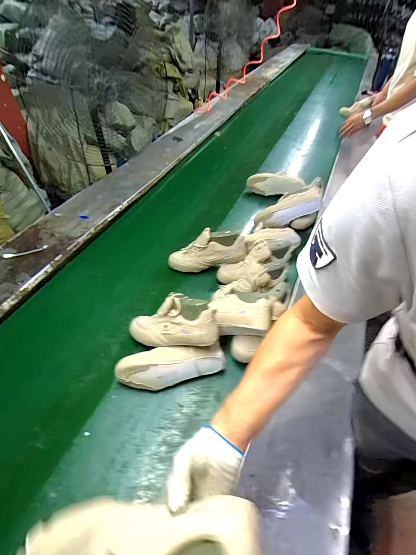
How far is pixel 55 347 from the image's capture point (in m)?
0.806

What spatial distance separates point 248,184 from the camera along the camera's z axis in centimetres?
134.1

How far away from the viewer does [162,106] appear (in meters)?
2.404

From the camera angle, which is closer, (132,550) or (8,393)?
(132,550)

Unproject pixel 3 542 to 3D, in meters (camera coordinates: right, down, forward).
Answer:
(-0.491, 0.638, 0.660)

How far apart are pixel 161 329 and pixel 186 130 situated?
1339 millimetres

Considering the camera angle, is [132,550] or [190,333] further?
[190,333]

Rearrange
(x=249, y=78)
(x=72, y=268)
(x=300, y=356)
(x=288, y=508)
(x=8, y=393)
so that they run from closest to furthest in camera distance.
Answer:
(x=300, y=356), (x=288, y=508), (x=8, y=393), (x=72, y=268), (x=249, y=78)

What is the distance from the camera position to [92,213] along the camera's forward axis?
1.155 m

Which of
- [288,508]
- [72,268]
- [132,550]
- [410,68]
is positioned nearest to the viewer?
[132,550]

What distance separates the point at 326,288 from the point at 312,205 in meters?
0.871

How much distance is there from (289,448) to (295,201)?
32.99 inches

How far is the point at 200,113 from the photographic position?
183.1 centimetres

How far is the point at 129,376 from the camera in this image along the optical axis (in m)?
0.689

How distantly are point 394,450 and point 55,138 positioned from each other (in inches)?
96.01

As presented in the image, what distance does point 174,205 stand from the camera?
4.101ft

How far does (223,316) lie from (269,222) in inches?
20.48

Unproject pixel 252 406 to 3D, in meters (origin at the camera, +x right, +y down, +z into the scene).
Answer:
(0.069, 0.200, 0.425)

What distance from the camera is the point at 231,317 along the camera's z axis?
74.5 cm

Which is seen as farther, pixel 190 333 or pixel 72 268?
pixel 72 268

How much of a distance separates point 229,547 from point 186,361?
1.434 feet

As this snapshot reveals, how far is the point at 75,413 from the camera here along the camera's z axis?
0.679 meters

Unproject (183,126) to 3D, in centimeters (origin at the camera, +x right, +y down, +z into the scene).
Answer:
(-14.6, -89.7, 163.3)
